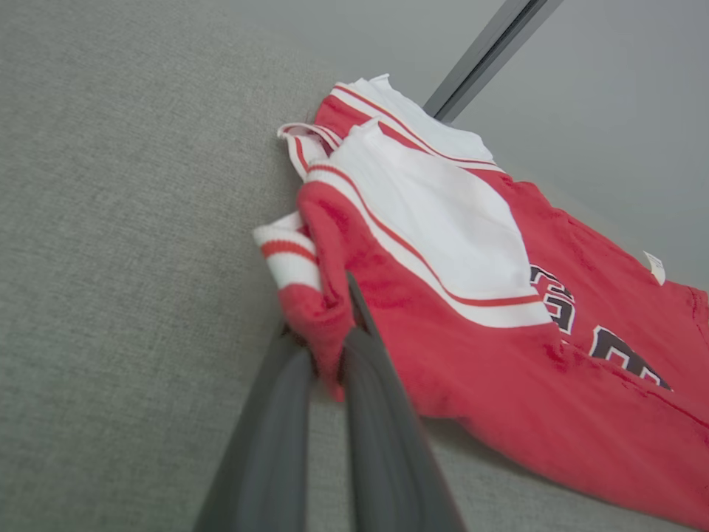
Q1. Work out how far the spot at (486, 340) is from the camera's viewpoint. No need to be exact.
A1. 7 inches

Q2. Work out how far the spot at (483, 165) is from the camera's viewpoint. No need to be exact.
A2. 12 inches

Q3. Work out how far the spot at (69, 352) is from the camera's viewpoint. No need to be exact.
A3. 4 inches

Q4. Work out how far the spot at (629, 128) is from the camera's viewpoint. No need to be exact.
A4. 25 inches

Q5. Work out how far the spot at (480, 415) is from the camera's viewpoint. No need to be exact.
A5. 6 inches

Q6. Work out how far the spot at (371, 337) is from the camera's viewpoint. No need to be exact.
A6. 3 inches

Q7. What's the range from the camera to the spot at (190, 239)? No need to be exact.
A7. 6 inches

